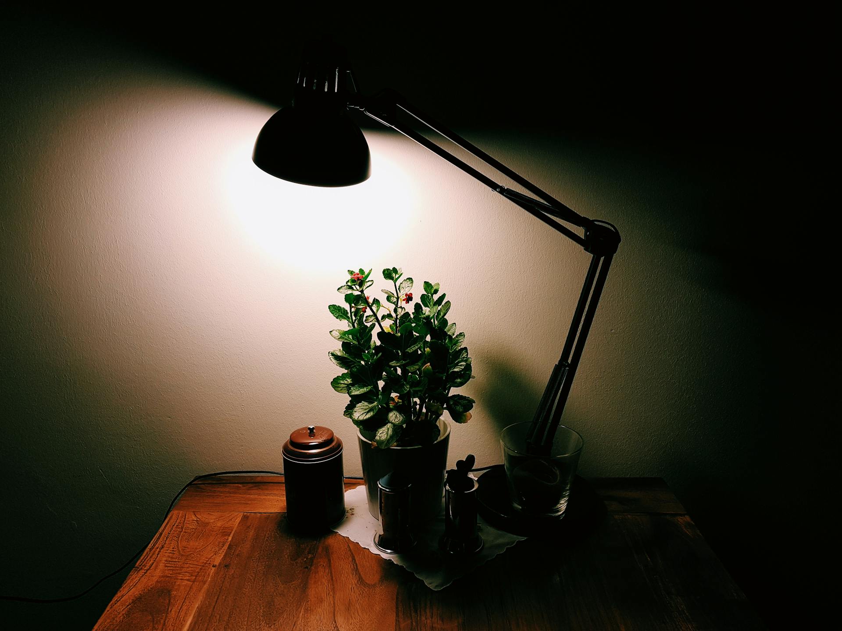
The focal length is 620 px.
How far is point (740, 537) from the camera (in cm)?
97.7
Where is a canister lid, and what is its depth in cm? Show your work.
Location: (312, 443)
Edges: (284, 447), (340, 440)
Span in pixels = √((340 - 284)² + (447 - 440)²) = 56 px
Real span ≈ 7.4 cm
Depth = focal length × real span / span in pixels = 620 × 7.4 / 56 = 81.9 cm
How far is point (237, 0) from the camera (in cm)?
85.0
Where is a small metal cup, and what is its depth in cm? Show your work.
Location: (394, 515)
Edges: (394, 473), (394, 554)
Span in pixels = 554 - 473 = 81 px
Real span ≈ 10.2 cm
Depth = focal length × real span / span in pixels = 620 × 10.2 / 81 = 78.1 cm
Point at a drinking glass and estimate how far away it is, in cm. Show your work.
Location: (540, 470)
Edges: (530, 423), (546, 515)
Span in pixels = √((546 - 530)² + (515 - 423)²) = 93 px
Real span ≈ 12.4 cm
Depth = focal length × real span / span in pixels = 620 × 12.4 / 93 = 82.7 cm
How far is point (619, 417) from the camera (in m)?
0.969
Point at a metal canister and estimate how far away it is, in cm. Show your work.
Location: (313, 479)
Edges: (312, 425), (315, 530)
Span in pixels = √((315 - 312)² + (530 - 425)²) = 105 px
Real span ≈ 13.8 cm
Depth = focal length × real span / span in pixels = 620 × 13.8 / 105 = 81.5 cm
